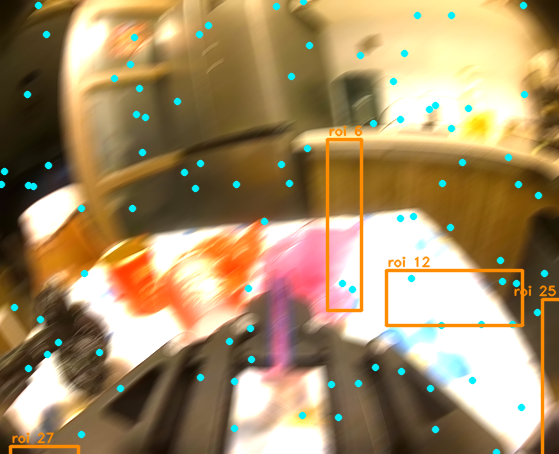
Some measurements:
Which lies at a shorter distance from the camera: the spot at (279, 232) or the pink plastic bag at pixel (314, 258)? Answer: pink plastic bag at pixel (314, 258)
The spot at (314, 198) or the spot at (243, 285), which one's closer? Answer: spot at (243, 285)
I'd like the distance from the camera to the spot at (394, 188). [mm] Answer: 690
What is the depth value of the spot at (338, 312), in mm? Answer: 147
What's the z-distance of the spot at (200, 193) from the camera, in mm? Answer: 1146
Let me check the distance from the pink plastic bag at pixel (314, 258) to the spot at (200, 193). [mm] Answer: 1125
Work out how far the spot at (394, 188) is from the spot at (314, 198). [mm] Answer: 352
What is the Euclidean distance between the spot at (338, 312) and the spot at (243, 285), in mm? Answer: 119
